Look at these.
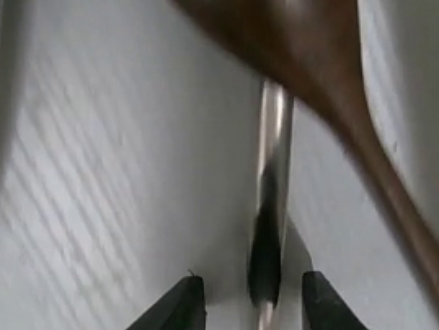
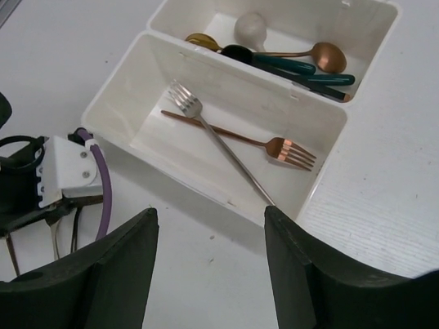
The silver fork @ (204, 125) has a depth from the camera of 42.4 centimeters.
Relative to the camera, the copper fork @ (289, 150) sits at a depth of 39.1 centimeters.
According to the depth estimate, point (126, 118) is 42.2 centimeters from the camera.
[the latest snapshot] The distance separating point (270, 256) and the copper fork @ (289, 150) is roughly 27.5 centimeters.
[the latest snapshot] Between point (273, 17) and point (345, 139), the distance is 20.0 centimeters.
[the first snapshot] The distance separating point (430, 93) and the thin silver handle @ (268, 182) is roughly 3.8 centimeters.
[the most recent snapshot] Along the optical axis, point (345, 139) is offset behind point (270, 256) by 27.0 centimeters.
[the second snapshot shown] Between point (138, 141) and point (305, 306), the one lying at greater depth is point (138, 141).
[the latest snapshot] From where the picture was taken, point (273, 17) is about 45.5 centimeters away.
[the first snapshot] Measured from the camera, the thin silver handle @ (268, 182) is 13.8 centimeters away.
